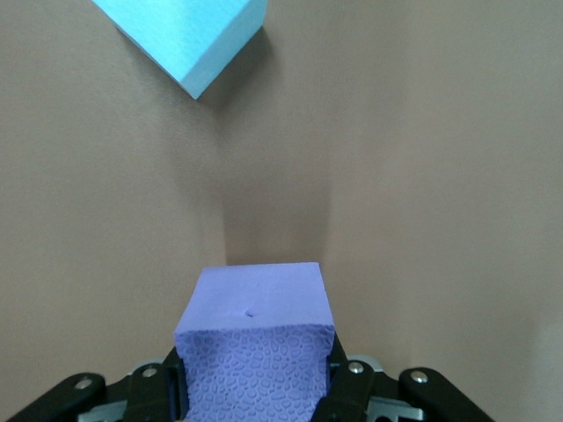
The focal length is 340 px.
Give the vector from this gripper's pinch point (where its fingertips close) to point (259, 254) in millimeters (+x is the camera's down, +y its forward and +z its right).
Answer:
(-32, 58, -5)

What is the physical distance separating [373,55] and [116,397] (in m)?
0.21

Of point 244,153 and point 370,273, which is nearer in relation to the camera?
point 244,153

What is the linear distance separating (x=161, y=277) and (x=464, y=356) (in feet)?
0.76

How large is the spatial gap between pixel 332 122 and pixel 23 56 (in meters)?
0.18

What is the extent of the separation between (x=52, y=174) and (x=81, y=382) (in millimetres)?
138

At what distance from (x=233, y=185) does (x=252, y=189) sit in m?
0.01

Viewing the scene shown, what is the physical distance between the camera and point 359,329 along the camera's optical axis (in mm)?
243

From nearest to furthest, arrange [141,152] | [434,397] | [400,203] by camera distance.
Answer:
[434,397] < [141,152] < [400,203]

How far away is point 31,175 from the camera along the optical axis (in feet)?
0.64

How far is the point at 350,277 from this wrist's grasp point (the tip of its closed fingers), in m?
0.09

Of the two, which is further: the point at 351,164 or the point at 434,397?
the point at 351,164

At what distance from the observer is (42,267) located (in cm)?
20.6

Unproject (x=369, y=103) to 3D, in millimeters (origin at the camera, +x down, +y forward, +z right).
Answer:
(-68, 211, 54)

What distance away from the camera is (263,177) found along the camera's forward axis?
0.696ft

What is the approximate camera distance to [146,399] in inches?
3.78

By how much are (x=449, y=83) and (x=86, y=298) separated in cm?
26.7

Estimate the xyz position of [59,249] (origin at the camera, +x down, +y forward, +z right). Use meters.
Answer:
(0.022, 0.205, -0.136)

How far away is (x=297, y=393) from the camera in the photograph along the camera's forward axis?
116 millimetres

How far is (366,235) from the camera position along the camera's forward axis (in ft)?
0.75

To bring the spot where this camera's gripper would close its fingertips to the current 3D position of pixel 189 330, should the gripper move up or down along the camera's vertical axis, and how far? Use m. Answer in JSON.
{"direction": "up", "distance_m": 0.019}

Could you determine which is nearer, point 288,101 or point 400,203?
point 288,101

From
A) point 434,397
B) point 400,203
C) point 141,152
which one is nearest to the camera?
point 434,397

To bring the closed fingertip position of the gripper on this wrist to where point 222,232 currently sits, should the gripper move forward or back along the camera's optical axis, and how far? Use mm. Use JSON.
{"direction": "forward", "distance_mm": 52}

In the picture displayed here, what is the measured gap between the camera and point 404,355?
25.3cm

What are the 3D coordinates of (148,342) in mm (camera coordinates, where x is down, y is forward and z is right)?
(86, 224, -90)

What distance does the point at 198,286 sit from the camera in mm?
149
